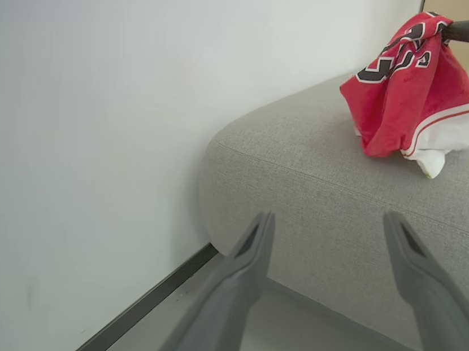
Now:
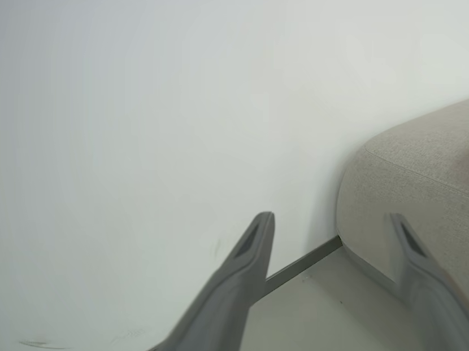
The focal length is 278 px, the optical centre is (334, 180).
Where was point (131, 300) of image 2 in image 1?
out of view
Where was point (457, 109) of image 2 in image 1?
[320, 88]
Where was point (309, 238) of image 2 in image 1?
[175, 251]
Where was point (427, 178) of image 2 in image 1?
[282, 167]
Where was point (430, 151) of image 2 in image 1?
[285, 136]
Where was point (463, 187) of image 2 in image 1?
[317, 173]
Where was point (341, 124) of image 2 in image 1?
[183, 113]
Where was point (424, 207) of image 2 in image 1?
[283, 199]
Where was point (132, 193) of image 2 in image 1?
out of view
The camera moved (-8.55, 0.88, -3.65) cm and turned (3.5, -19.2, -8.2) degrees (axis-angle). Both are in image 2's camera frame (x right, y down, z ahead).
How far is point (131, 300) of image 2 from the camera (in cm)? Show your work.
Same point in image 1: out of view, so can't triangulate
Depth by eye ≈ 41.4 cm
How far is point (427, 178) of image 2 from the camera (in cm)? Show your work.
Same point in image 1: (282, 167)
Lens distortion: small
With the camera's turn undone = (282, 167) rotated by (-3.5, 19.2, 8.2) degrees = (377, 184)
Parallax in x = 377 - 427 = -50 px
Pixels from centre = 377 - 334 = 43 px
Depth = (focal length · move right - pixels from centre · move ahead) / parallax = (278 · (-8.55) - 43 · (-3.65)) / (-50) = (-2376.9 - (-156.95)) / (-50) = -2219.95 / (-50) = 44.4 cm
